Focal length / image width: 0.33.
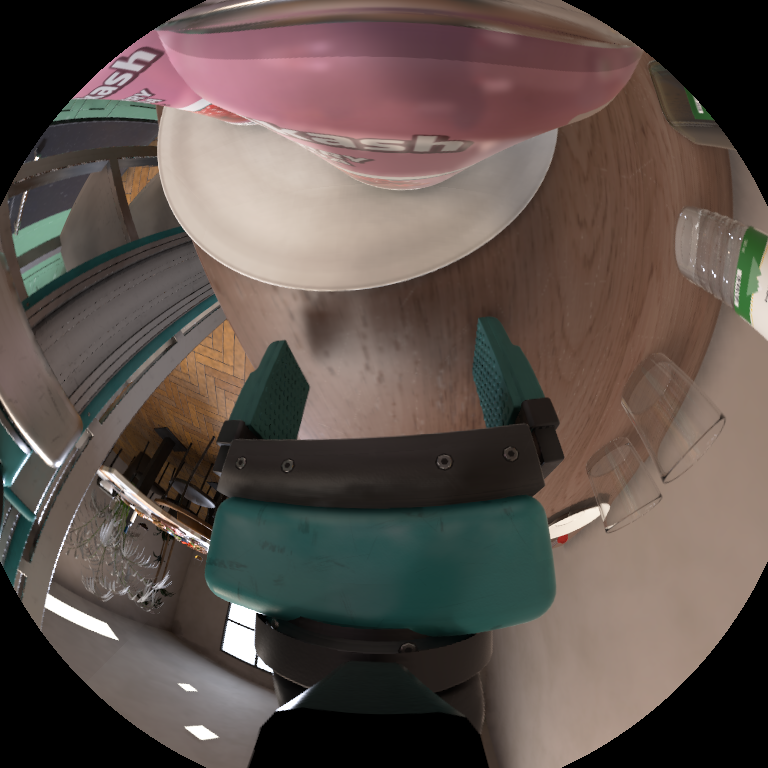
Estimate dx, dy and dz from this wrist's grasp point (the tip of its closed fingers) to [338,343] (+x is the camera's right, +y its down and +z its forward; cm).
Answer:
(-2.8, -1.0, 2.3)

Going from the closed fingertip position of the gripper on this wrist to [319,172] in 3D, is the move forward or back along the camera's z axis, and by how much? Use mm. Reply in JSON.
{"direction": "back", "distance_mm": 43}

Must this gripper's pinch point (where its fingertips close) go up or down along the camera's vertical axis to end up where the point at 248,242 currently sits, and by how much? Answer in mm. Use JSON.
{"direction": "up", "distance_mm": 56}

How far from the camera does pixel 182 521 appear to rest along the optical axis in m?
1.115

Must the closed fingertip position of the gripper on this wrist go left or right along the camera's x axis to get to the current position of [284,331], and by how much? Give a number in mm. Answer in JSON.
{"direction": "left", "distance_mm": 62}

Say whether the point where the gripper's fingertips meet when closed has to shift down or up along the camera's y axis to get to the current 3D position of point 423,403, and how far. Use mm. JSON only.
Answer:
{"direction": "down", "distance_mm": 29}

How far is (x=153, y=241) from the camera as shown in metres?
0.304

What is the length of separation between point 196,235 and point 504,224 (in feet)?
0.492

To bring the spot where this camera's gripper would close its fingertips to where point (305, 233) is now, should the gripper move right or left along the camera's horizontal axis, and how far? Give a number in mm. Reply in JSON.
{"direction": "left", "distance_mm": 37}

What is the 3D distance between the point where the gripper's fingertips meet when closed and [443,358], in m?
0.046

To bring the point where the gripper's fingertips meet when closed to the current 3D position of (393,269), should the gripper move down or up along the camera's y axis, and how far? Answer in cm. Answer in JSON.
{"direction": "up", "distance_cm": 3.7}

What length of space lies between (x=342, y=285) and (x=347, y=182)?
5.1 centimetres

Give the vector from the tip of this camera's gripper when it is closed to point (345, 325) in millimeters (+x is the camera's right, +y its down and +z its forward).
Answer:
(-22, -19, 15)

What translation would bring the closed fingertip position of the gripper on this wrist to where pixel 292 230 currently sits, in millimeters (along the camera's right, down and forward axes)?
(-44, -59, -28)

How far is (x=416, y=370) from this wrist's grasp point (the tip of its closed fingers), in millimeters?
40

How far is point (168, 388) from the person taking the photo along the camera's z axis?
1391mm

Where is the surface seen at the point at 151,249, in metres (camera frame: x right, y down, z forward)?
(-0.430, -0.249, 0.283)

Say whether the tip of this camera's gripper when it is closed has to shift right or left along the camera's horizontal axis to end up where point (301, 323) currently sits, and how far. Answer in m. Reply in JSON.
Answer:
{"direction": "left", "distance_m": 0.049}

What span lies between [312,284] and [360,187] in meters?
0.052

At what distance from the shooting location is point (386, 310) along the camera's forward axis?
0.455 feet
